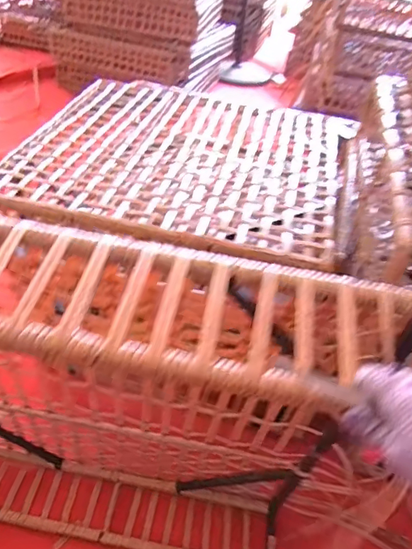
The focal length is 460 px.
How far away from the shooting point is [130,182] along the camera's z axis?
840 mm

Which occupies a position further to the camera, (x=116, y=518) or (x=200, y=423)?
(x=116, y=518)

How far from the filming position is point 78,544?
0.750m

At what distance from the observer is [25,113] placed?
2.079 meters

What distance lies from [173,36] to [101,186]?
1.574m

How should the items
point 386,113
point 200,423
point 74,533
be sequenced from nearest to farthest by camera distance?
point 200,423, point 74,533, point 386,113

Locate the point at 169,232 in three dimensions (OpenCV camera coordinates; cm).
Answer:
(-6.0, -6.5, 74.4)

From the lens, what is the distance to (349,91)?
2190mm

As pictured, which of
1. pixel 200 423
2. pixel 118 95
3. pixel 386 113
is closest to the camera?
pixel 200 423

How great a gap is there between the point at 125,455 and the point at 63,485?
0.147 m

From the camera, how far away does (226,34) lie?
2.440m

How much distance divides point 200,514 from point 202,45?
2.025 m

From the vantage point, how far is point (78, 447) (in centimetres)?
80.4

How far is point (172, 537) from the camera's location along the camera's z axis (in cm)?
80.0

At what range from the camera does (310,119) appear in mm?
1156

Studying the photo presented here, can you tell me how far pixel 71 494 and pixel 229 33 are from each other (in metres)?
2.353

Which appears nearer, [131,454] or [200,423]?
[200,423]

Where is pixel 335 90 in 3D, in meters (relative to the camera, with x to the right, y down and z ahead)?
(0.569, -0.806, 2.189)

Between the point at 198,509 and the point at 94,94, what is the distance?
0.970 meters

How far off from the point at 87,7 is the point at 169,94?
1237mm

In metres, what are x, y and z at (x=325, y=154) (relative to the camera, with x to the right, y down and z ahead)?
(0.248, -0.247, 1.022)

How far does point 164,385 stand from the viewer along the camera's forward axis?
0.607 meters
